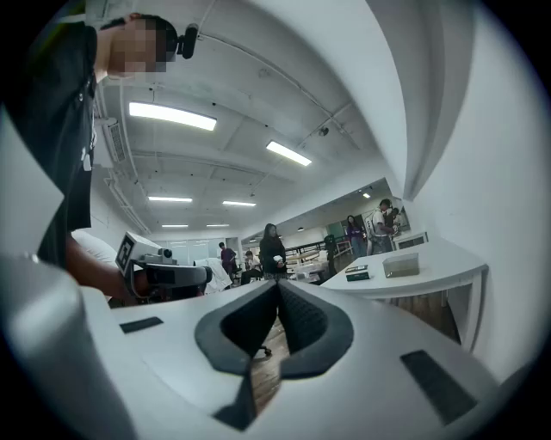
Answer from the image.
* **point (x=375, y=284) range from camera:** 0.64 meters
* **the packet located at (x=358, y=275) distance from point (x=385, y=237):** 2.06 meters
* **more distant: the packet located at (x=358, y=275) or point (x=376, y=241):** point (x=376, y=241)
* **point (x=356, y=225) distance from lens:** 3.35 meters
* **camera-to-point (x=220, y=192) distance:** 4.92 meters
* **sensor-to-point (x=385, y=237) distance:** 2.12 meters
* **point (x=309, y=118) ↔ point (x=376, y=241) distance:** 2.79 meters
* **est. distance point (x=375, y=284) to point (x=220, y=192):** 5.32 meters
